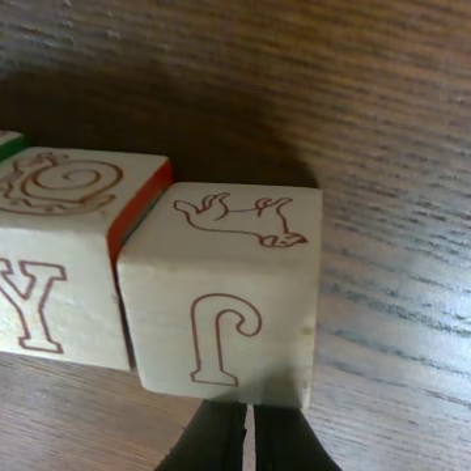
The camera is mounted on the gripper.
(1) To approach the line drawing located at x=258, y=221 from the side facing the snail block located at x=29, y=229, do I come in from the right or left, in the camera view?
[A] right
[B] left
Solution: B
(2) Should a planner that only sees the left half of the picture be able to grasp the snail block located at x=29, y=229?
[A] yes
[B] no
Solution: A
